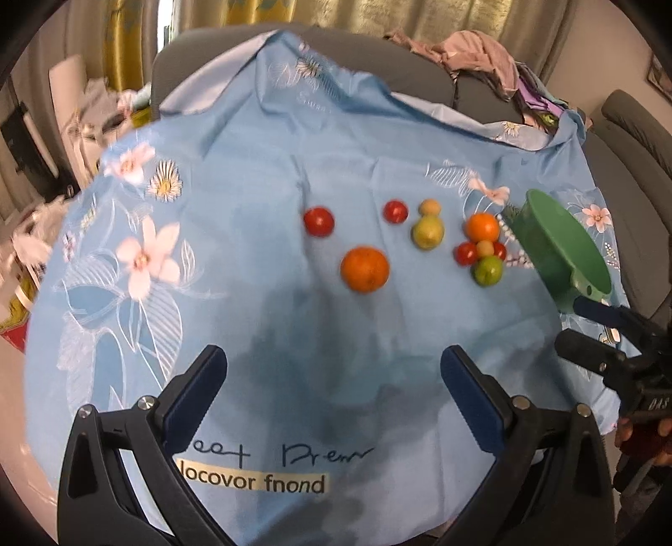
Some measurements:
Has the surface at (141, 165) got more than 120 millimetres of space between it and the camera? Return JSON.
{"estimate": true}
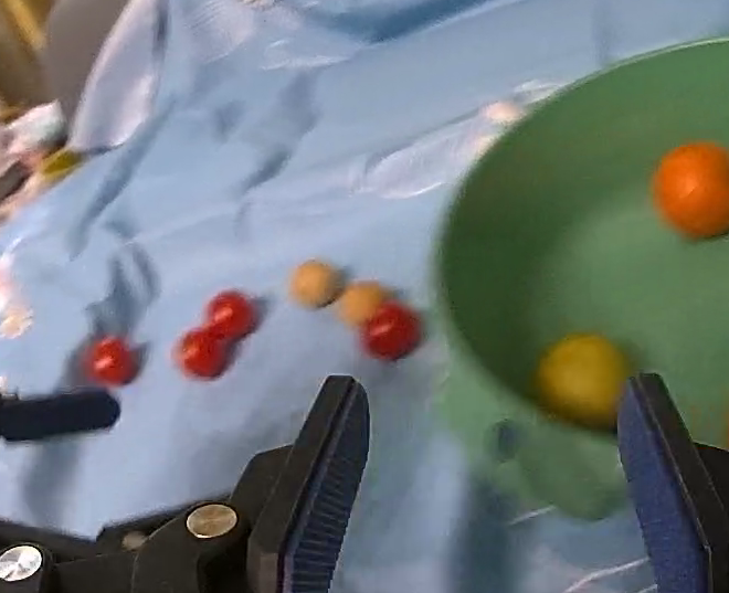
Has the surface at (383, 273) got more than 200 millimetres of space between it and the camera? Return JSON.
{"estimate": true}
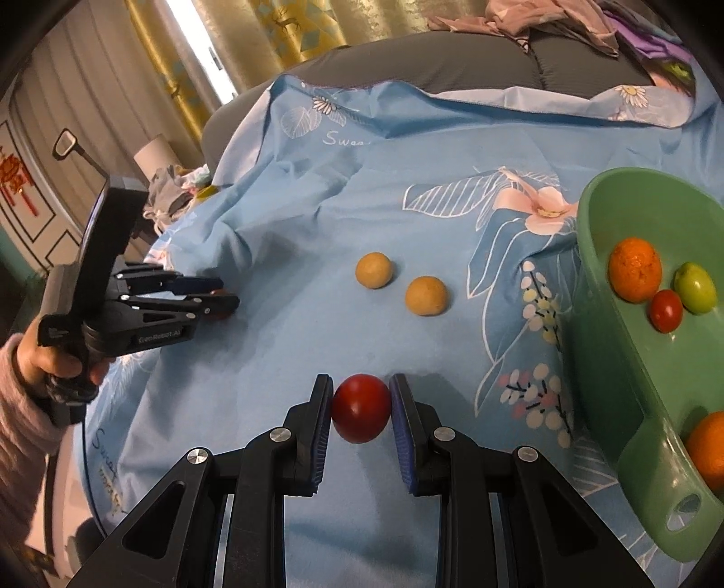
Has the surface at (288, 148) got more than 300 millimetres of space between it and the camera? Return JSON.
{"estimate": true}
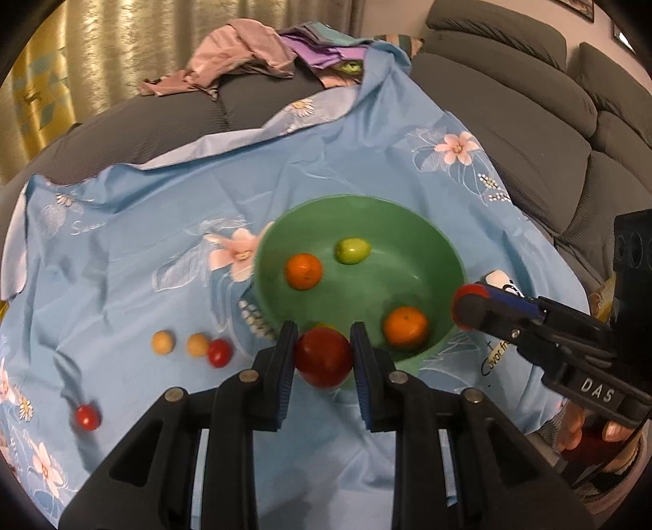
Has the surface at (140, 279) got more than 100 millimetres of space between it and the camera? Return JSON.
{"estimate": true}
